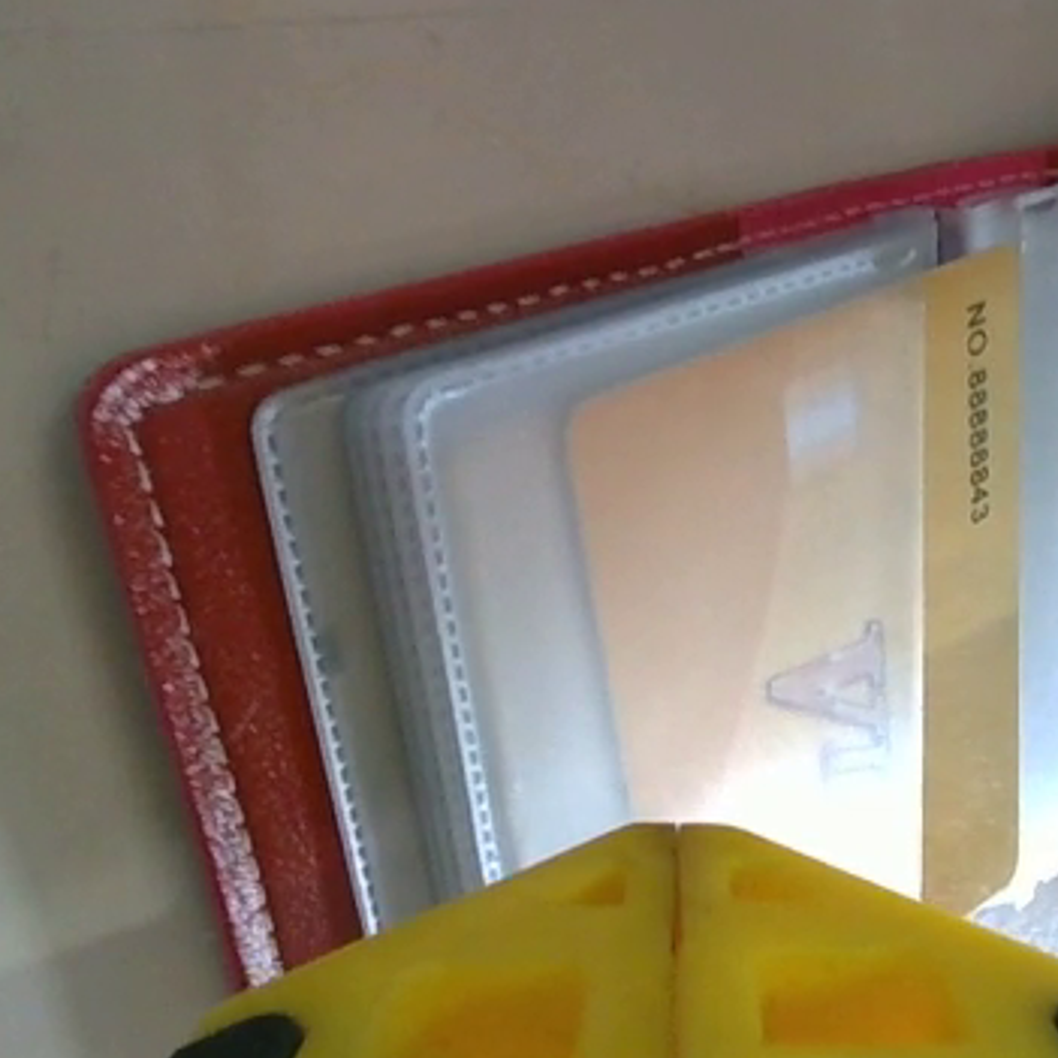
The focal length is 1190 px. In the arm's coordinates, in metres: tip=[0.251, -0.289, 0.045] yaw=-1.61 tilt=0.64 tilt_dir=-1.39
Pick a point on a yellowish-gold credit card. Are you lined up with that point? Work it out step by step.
Yellowish-gold credit card: at (749, 568)
Where the gripper would land if lowered vertically: (576, 794)
Error right in the image ≈ 0.019 m
Error up in the image ≈ 0.018 m
Image right, in the arm's axes = (cos(yaw), sin(yaw)) = (cos(-1.61), sin(-1.61)) = (-0.039, -0.999)
Image up, in the arm's axes = (-sin(yaw), cos(yaw)) = (0.999, -0.039)
Move = error right * image right + error up * image up = 0.019 * (-0.039, -0.999) + 0.018 * (0.999, -0.039) = (0.017, -0.020) m
New position = tip + move = (0.251, -0.289) + (0.017, -0.020) = (0.268, -0.309) m
Length of the move = sqrt(0.017^2 + (-0.020)^2) = 0.026 m
Lined up (within 0.02 m)? 0.026 >= 0.02, so no
